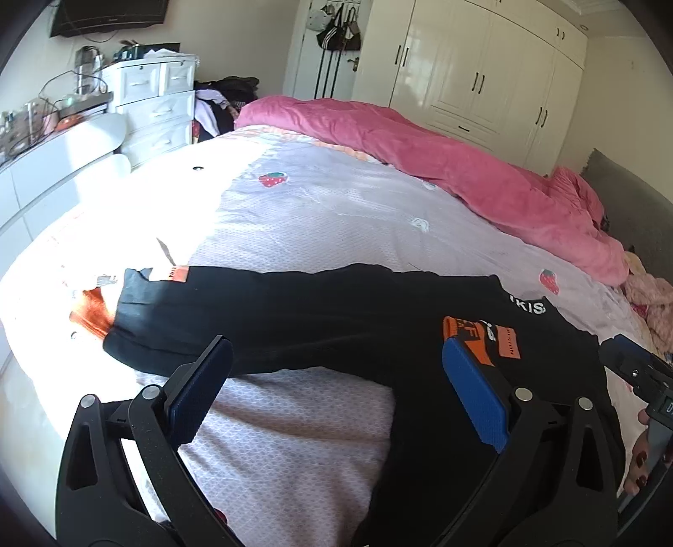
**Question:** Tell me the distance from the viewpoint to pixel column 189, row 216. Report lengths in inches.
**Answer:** About 12.8 inches.

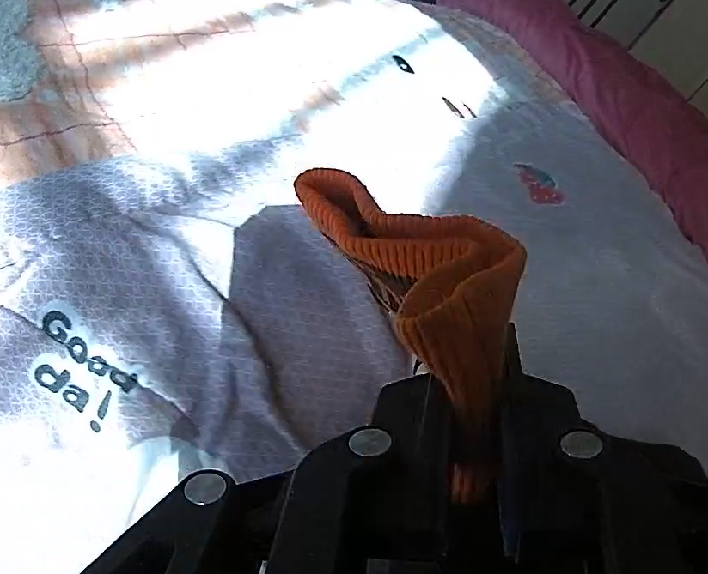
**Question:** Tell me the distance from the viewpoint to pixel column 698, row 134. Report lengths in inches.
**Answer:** About 31.4 inches.

